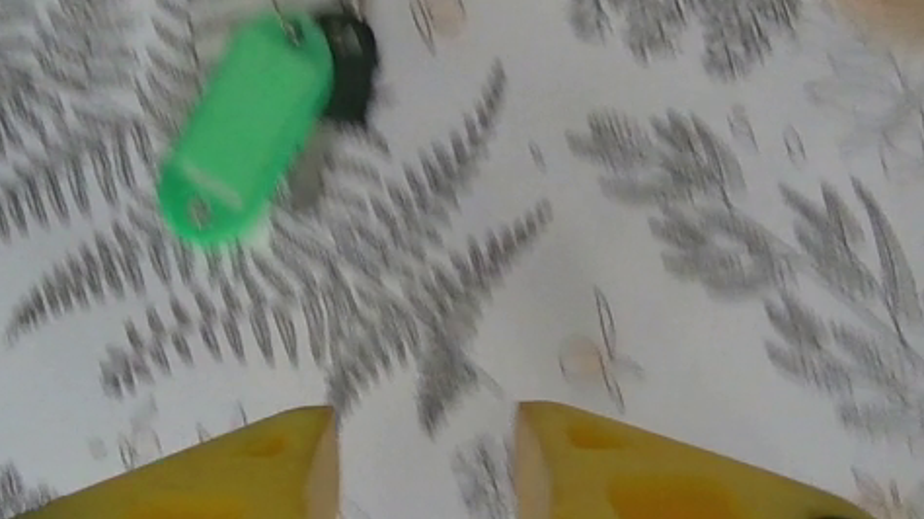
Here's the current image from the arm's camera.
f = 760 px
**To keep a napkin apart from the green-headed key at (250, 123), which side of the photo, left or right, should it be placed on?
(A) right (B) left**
A

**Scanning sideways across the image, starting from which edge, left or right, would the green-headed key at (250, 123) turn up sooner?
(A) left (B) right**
A

